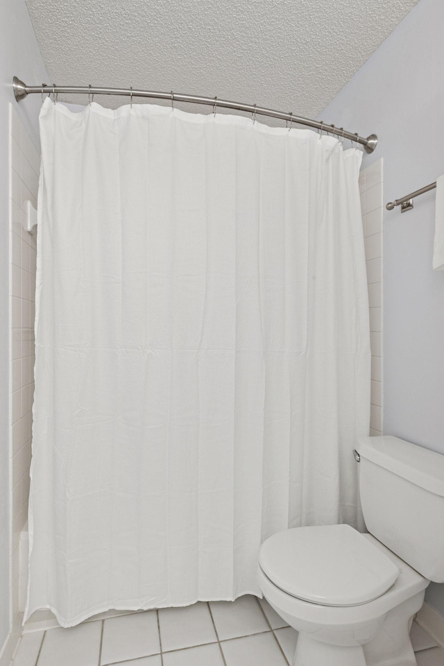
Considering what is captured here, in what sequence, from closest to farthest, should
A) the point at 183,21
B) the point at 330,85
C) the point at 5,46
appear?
the point at 5,46
the point at 183,21
the point at 330,85

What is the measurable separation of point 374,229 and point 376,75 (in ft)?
2.22

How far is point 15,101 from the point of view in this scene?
136 cm

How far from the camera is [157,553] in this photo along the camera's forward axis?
1.47 meters

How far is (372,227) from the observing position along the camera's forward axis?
1.79 meters

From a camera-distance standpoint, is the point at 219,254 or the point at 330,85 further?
the point at 330,85

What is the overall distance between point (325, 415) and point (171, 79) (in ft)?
5.74

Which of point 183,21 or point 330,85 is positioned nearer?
point 183,21

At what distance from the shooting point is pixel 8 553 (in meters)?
1.30

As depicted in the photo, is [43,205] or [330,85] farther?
[330,85]

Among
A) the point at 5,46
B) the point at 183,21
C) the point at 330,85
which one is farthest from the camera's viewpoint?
the point at 330,85

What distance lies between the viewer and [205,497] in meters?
1.49

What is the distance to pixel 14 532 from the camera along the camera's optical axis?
1.35m

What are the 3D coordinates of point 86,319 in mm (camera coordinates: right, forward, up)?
(-493, 1390, 49)

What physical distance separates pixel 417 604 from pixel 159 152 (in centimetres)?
183

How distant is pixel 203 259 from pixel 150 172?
37cm

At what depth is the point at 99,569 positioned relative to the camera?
1436mm

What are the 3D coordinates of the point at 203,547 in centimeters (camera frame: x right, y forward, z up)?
(-7, 150, -84)

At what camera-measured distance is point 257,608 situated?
62.1 inches

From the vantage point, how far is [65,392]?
4.50ft

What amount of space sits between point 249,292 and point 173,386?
47 centimetres

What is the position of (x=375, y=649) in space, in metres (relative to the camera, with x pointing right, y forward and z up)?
(0.51, 1.28, -1.06)

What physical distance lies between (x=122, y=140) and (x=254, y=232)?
595mm
